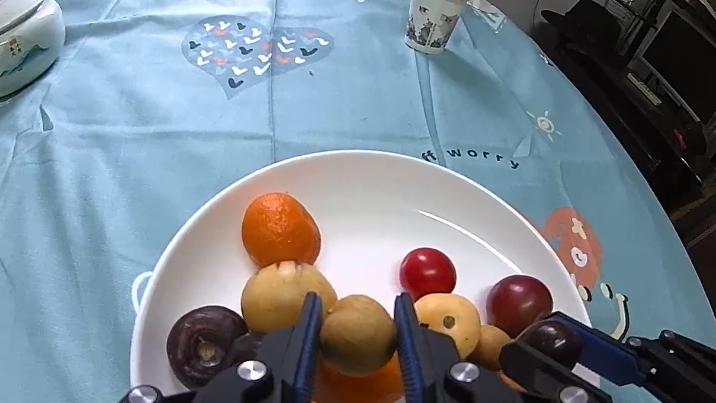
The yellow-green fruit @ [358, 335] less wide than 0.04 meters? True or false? True.
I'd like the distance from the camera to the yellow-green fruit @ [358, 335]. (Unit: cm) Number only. 10.2
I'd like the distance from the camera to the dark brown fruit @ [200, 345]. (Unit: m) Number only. 0.144
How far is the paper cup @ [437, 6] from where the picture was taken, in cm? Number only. 36.4
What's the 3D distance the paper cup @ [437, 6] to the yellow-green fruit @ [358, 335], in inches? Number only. 15.3
